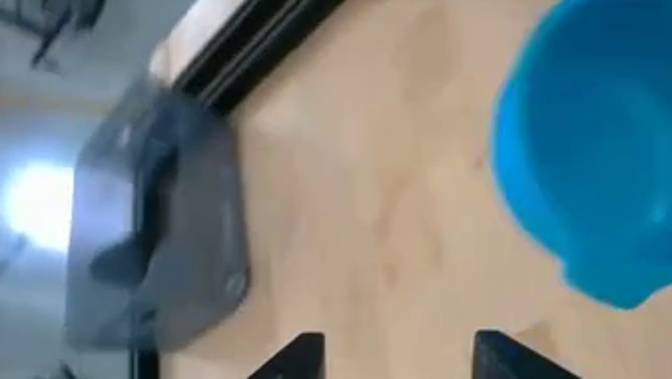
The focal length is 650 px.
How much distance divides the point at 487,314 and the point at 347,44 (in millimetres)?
233

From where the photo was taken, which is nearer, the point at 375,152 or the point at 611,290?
the point at 611,290

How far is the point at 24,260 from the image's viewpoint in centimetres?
355.5

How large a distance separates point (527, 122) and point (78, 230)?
1.659 feet

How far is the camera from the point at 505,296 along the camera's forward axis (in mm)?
304

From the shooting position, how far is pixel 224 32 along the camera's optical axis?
577 mm

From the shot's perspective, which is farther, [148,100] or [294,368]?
[148,100]

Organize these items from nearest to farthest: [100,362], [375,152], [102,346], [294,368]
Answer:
1. [294,368]
2. [375,152]
3. [102,346]
4. [100,362]

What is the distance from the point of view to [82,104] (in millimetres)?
3769

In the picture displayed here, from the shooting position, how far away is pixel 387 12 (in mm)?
439

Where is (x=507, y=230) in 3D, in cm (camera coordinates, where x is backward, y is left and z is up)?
(-31.5, -8.4, -2.0)

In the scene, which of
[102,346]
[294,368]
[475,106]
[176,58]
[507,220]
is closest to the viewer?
[294,368]

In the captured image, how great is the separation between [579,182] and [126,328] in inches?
15.61

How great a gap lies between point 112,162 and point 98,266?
10.2cm

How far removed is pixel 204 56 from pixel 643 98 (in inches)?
18.99

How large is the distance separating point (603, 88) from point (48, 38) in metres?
4.704

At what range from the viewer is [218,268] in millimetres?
455

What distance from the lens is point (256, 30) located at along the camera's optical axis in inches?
21.70

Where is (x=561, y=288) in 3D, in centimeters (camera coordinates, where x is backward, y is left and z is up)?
(-28.3, -10.1, -4.4)

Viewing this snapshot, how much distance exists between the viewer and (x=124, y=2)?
12.189 ft

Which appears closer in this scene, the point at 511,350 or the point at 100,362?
the point at 511,350

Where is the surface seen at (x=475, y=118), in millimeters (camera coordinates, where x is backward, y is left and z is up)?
(-352, -76, 38)

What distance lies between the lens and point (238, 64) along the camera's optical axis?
545mm
